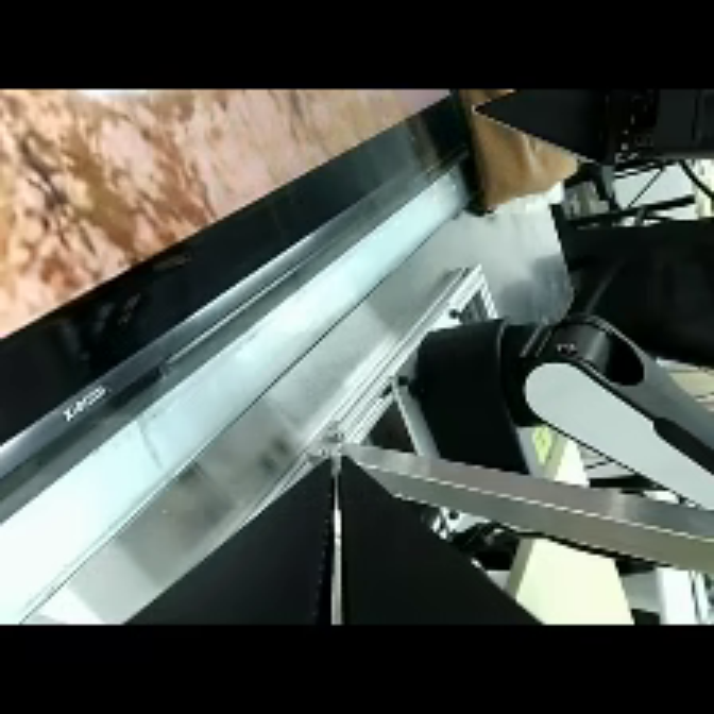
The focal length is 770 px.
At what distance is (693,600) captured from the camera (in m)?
1.543

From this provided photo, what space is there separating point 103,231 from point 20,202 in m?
0.052

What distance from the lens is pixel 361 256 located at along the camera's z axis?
2.028 feet

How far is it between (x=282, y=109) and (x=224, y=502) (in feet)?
1.007

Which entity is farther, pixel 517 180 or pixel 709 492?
pixel 517 180

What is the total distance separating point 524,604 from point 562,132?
44.8 centimetres

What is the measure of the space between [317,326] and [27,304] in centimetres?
22.3

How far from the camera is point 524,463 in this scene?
1.989 ft

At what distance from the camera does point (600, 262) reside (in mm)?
1729

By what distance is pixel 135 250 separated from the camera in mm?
442

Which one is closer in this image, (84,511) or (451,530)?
(84,511)

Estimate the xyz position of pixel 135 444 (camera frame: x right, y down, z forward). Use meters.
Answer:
(-0.102, 0.039, 0.397)

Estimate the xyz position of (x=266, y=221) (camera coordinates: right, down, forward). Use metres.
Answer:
(-0.048, -0.106, 0.551)

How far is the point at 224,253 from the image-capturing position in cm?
50.9

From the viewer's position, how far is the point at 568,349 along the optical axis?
1.817 ft

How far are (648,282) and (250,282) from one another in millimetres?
1392

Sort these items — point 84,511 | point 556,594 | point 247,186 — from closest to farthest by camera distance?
1. point 84,511
2. point 247,186
3. point 556,594

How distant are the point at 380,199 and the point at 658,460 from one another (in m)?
0.318

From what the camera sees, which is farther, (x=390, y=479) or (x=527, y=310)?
(x=527, y=310)

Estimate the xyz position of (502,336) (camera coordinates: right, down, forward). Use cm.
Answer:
(13.3, -2.6, 60.3)

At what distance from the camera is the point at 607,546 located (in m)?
0.349

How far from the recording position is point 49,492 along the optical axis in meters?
0.351

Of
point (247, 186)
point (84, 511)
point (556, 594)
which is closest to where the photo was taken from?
point (84, 511)
